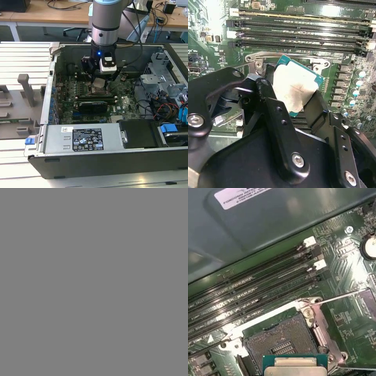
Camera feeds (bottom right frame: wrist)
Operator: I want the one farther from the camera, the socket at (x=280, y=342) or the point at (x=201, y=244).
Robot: the socket at (x=280, y=342)
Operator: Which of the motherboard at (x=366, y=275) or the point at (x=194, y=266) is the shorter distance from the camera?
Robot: the point at (x=194, y=266)
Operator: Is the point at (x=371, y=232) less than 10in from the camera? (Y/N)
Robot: Y
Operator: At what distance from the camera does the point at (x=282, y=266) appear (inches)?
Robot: 7.8in
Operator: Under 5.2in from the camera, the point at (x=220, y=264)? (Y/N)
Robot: N
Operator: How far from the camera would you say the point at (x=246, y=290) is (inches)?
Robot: 7.8in
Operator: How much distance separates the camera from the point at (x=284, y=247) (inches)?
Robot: 7.9in
